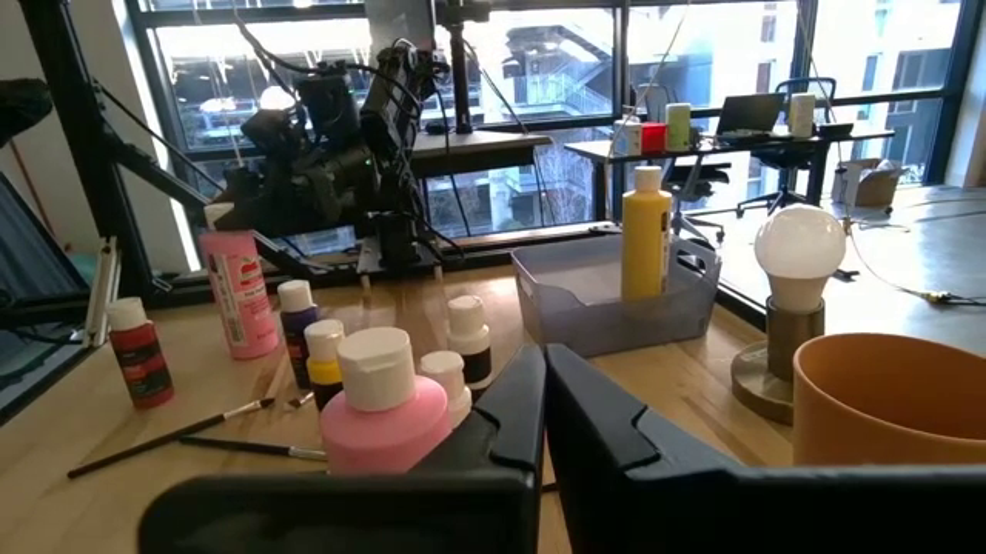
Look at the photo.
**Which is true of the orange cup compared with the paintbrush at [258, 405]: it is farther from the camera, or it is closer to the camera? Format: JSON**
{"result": "closer"}

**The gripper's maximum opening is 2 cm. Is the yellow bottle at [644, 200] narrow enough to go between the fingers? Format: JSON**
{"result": false}

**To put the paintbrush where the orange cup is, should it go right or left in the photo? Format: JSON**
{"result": "right"}

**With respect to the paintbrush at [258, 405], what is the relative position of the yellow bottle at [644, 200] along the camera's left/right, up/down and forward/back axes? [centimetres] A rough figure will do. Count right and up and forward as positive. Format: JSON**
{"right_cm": 35, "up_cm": 19, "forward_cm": 3}

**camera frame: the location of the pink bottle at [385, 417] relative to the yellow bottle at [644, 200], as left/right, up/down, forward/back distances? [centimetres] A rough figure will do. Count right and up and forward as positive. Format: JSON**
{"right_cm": -18, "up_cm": -13, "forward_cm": -30}

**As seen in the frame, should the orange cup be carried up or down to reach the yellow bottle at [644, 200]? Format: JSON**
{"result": "up"}

